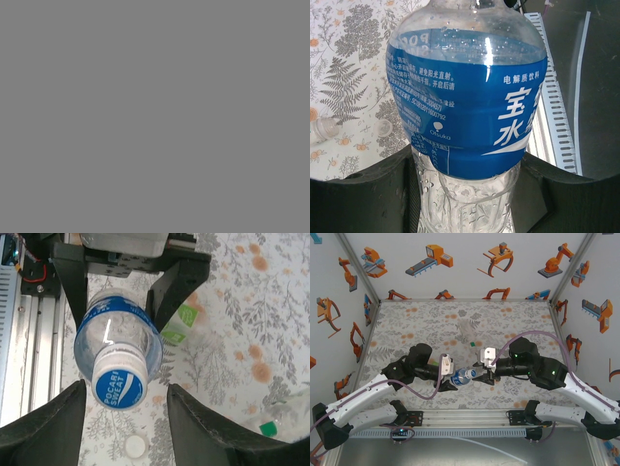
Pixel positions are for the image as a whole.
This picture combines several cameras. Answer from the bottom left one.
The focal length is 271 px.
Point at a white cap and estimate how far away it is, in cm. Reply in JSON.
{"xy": [135, 447], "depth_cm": 44.0}
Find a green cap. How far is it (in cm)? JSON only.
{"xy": [267, 428], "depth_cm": 44.5}
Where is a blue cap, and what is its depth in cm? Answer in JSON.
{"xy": [119, 386], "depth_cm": 14.1}
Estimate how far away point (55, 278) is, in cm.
50.4
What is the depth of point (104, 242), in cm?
13.0
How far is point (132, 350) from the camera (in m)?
0.15
